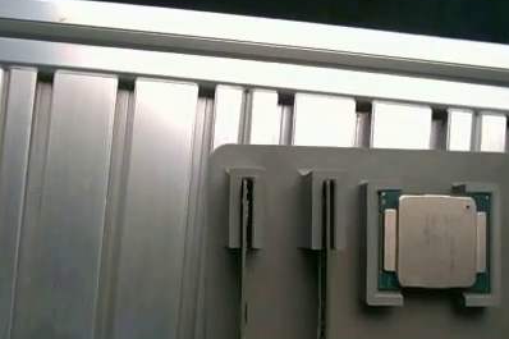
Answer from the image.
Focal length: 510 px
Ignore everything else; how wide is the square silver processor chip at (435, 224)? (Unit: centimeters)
Close to 3.8 cm.
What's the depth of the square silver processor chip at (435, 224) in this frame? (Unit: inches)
Roughly 9.1 in.
